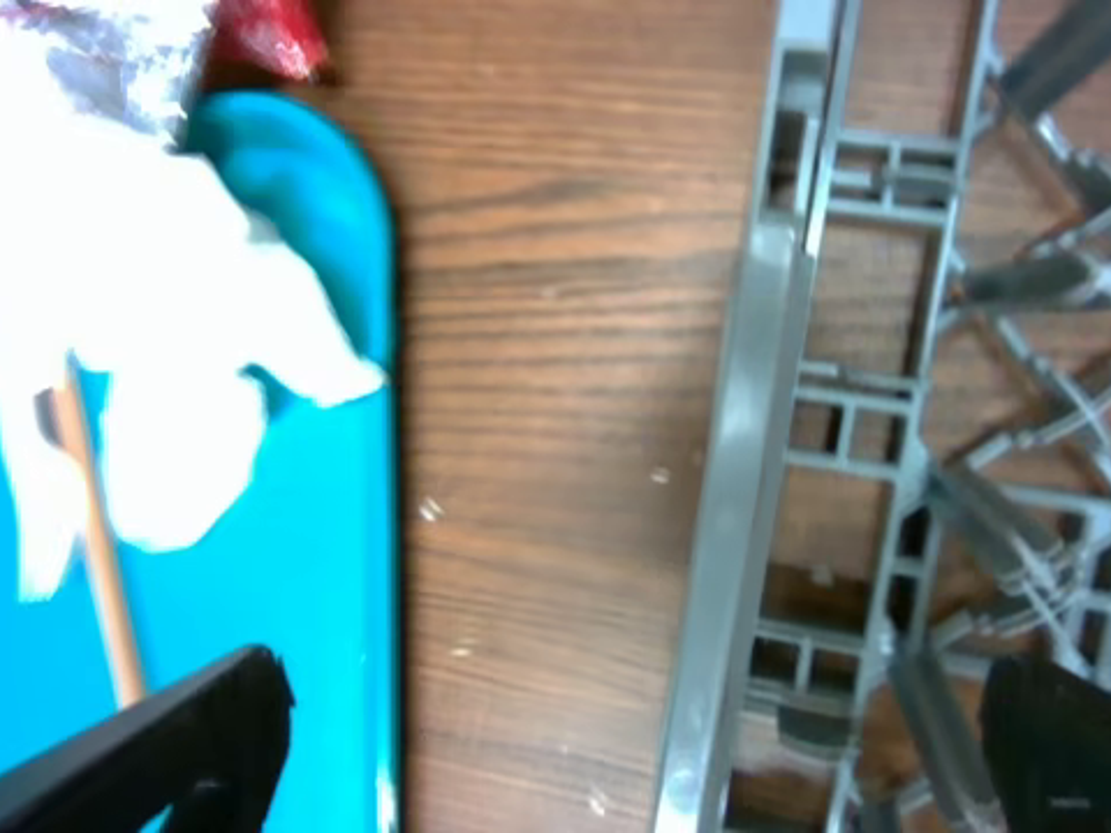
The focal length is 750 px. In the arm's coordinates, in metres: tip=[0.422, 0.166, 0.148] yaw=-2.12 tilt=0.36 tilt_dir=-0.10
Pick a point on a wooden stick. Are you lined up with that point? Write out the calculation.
Wooden stick: pixel (114, 616)
Going straight down, the gripper lands at: (675, 572)
Error right in the picture ≈ -0.224 m
Error up in the picture ≈ -0.062 m
Picture right, in the arm's axes = (cos(yaw), sin(yaw)) = (cos(-2.12), sin(-2.12)) = (-0.522, -0.853)
Picture up, in the arm's axes = (-sin(yaw), cos(yaw)) = (0.853, -0.522)
Move = error right · picture right + error up · picture up = -0.224 · (-0.522, -0.853) + (-0.062) · (0.853, -0.522) = (0.064, 0.223) m
New position = tip + move = (0.422, 0.166) + (0.064, 0.223) = (0.486, 0.389) m
Distance to move = √(0.064² + 0.223²) = 0.232 m
Lined up (within 0.02 m)? 0.232 ≥ 0.02, so no
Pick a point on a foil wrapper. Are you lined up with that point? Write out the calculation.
Foil wrapper: pixel (114, 54)
Going straight down, the gripper lands at: (675, 572)
Error right in the picture ≈ -0.160 m
Error up in the picture ≈ 0.120 m
Picture right, in the arm's axes = (cos(yaw), sin(yaw)) = (cos(-2.12), sin(-2.12)) = (-0.522, -0.853)
Picture up, in the arm's axes = (-sin(yaw), cos(yaw)) = (0.853, -0.522)
Move = error right · picture right + error up · picture up = -0.160 · (-0.522, -0.853) + 0.120 · (0.853, -0.522) = (0.186, 0.074) m
New position = tip + move = (0.422, 0.166) + (0.186, 0.074) = (0.608, 0.240) m
Distance to move = √(0.186² + 0.074²) = 0.200 m
Lined up (within 0.02 m)? 0.200 ≥ 0.02, so no
